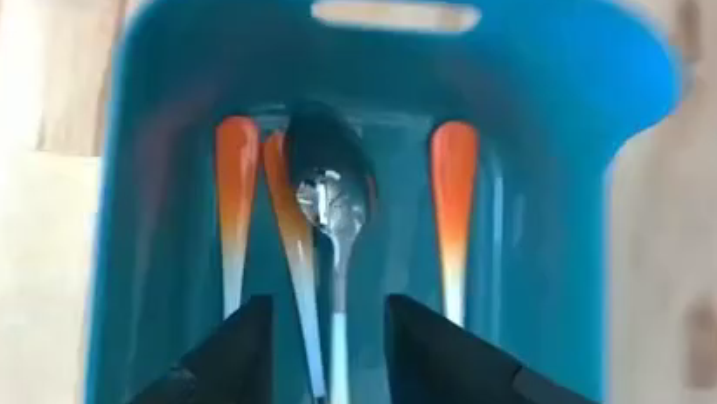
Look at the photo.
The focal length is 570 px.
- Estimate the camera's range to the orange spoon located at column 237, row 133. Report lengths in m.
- approx. 0.193m
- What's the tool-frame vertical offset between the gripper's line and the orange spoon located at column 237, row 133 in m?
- 0.019m up
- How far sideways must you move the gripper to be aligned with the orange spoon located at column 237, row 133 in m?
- 0.026m to the left
